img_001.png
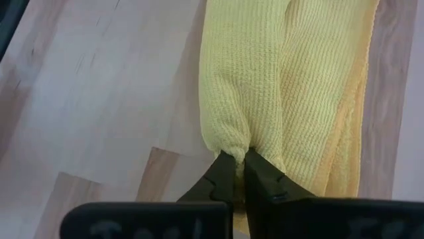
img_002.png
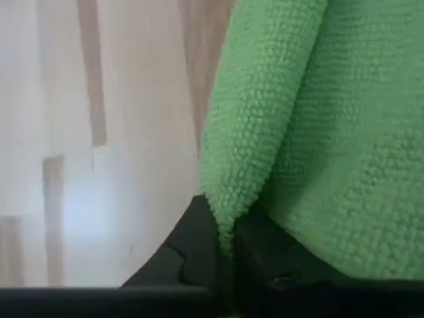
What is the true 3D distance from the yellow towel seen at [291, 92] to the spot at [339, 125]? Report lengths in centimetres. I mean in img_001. ~2.9 centimeters.
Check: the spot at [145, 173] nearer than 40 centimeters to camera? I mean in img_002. Yes.
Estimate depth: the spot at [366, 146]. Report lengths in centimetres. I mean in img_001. ~10.9 centimeters.
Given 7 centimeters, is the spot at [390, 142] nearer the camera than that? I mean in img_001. No.
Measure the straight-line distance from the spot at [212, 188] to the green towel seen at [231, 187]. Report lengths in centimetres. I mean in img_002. ~0.6 centimeters.
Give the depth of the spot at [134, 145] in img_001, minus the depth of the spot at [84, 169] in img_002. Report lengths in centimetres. -5.3 centimeters.
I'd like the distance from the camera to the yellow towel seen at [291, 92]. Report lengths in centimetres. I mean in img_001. ~10.8 centimeters.
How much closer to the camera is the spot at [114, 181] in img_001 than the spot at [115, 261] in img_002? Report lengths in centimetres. 4.4 centimeters.
